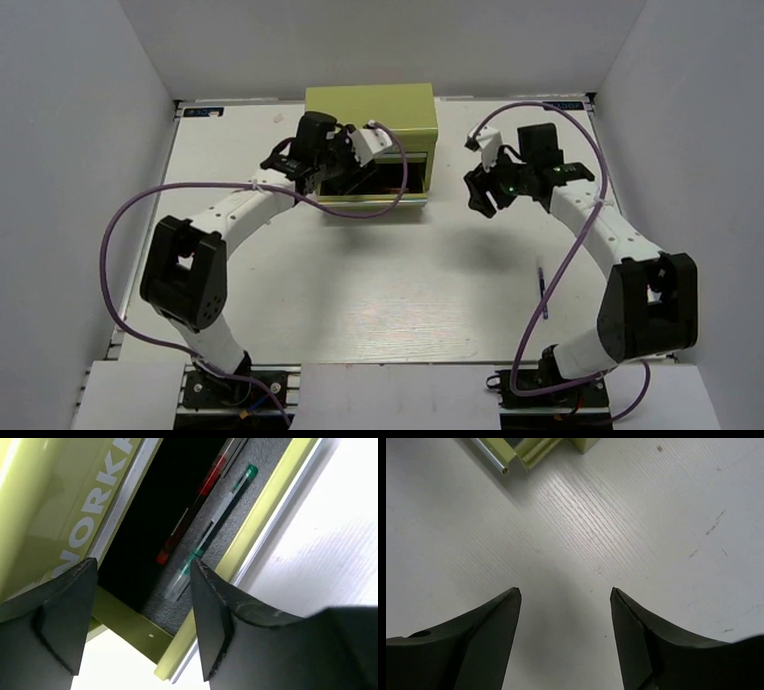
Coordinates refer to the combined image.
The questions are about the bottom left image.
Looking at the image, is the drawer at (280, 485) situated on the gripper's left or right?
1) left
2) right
2) right
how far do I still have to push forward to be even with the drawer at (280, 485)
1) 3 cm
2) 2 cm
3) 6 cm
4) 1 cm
3) 6 cm
